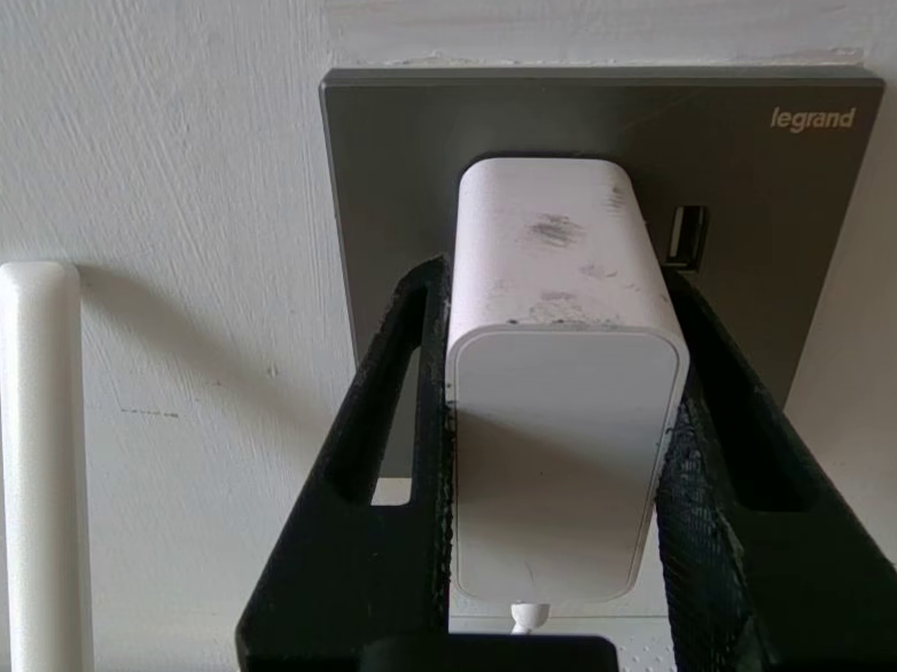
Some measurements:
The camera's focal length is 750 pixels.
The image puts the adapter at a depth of nine centimetres.
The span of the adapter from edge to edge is three centimetres.
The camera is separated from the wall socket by thirteen centimetres.
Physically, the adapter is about seven centimetres in length.
